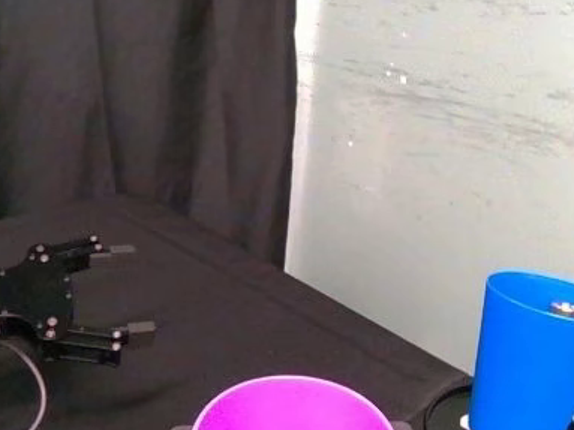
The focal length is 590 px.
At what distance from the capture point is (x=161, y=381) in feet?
1.614

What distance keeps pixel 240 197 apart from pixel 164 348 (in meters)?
0.496

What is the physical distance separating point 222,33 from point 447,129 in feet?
1.184

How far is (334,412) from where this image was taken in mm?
156

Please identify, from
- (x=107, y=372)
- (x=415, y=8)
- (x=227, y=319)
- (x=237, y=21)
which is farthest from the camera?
(x=237, y=21)

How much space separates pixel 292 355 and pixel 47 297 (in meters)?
0.238

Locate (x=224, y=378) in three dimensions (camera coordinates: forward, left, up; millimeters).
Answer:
(502, 55, -142)

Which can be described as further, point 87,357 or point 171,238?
point 171,238

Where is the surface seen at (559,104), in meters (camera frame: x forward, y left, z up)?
(0.710, -0.313, 0.127)

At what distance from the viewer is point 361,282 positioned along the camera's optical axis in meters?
1.009

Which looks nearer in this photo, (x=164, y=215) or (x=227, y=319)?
(x=227, y=319)

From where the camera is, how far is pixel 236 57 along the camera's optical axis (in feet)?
3.028

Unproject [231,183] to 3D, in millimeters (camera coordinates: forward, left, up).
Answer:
(997, 94, 52)

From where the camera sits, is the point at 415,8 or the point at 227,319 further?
the point at 415,8

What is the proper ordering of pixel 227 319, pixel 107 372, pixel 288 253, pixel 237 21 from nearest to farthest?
1. pixel 107 372
2. pixel 227 319
3. pixel 237 21
4. pixel 288 253

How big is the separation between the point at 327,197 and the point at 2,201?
1.696 ft

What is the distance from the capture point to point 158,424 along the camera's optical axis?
44.2 centimetres

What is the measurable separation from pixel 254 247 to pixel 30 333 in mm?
675

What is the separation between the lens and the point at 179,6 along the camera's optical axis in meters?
0.851

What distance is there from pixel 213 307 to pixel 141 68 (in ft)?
1.357

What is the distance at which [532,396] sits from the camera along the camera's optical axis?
281mm

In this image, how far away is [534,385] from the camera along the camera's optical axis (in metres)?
0.279

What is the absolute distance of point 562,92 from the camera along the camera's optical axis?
70.4cm
